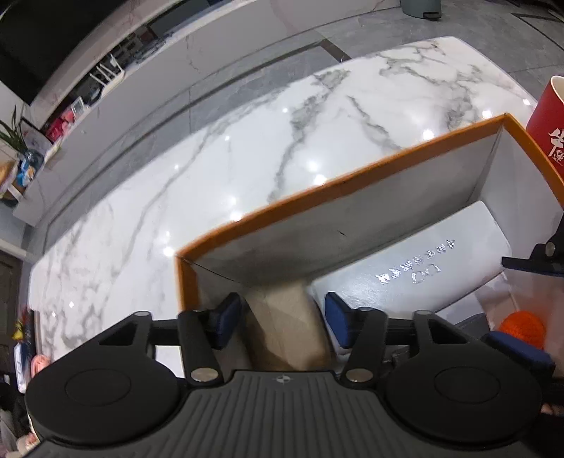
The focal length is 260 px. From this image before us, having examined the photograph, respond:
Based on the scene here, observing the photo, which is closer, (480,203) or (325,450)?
(325,450)

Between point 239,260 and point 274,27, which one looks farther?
point 274,27

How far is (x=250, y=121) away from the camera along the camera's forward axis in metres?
0.315

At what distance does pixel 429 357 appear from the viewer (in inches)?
2.38

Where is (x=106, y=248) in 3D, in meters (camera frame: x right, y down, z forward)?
(-0.263, 0.020, 0.331)

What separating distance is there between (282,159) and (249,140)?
0.199 feet

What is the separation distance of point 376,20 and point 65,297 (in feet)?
5.698

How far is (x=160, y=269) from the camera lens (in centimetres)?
27.3

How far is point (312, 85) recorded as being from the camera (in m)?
0.305

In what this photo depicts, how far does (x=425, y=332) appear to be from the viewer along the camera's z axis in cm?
7.5

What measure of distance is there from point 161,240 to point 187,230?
0.041m

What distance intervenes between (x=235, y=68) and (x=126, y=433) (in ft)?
5.004

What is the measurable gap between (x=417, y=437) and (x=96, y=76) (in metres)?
1.932

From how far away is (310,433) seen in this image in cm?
4.1

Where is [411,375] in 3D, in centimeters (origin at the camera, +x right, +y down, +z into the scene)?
(3.4, 3.6, 5.5)

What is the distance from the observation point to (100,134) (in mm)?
1313

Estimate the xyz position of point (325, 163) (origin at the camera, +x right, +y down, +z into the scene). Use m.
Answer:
(0.042, -0.070, 0.249)

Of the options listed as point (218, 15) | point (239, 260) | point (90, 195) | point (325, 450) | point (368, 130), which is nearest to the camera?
point (325, 450)

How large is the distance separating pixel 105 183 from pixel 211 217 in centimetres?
139.6

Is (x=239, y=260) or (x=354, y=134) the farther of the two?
(x=354, y=134)

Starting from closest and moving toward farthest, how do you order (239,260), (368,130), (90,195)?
(239,260) → (368,130) → (90,195)

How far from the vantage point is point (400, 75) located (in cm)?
26.4

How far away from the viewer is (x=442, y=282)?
0.168m
